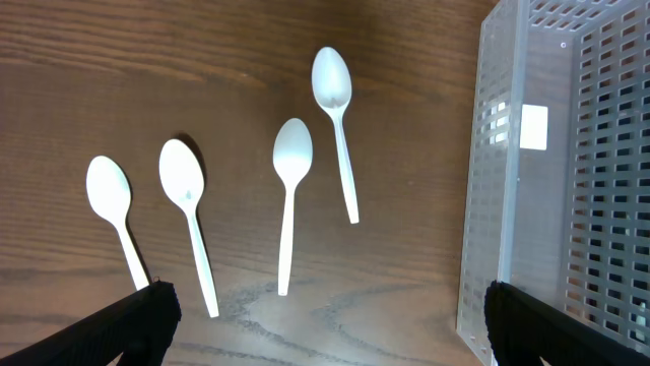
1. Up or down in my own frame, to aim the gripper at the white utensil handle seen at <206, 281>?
Down
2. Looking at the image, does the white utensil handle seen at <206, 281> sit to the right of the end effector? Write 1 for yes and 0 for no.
0
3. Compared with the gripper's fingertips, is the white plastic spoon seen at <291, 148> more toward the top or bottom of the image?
Top
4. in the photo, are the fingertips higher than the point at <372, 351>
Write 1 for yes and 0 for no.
1
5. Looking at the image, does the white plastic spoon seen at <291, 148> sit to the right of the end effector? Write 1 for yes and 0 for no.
0
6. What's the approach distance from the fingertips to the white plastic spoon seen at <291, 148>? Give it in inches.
About 9 inches
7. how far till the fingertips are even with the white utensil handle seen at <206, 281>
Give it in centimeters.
About 17 centimeters
